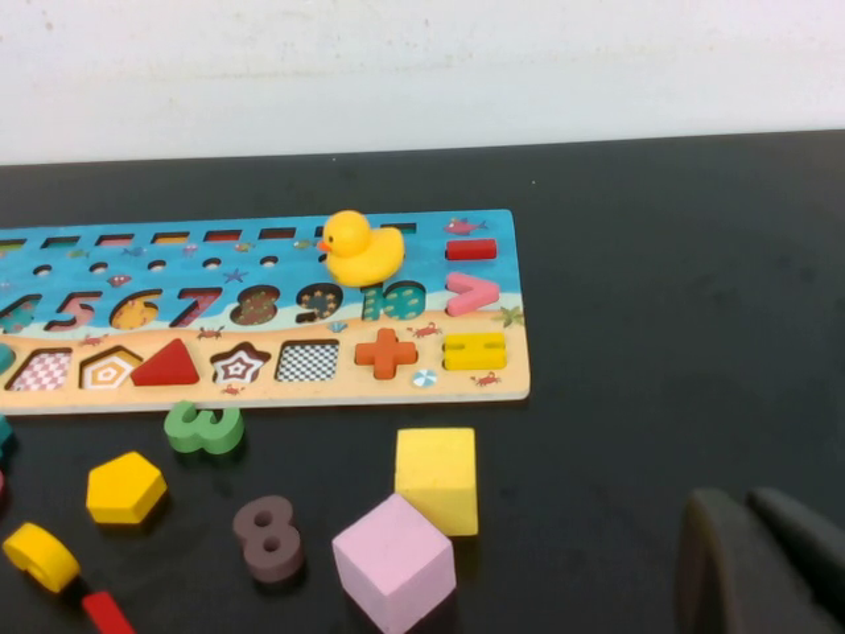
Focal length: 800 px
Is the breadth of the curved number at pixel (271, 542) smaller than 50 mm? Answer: yes
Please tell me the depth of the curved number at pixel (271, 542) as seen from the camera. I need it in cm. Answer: 35.7 cm
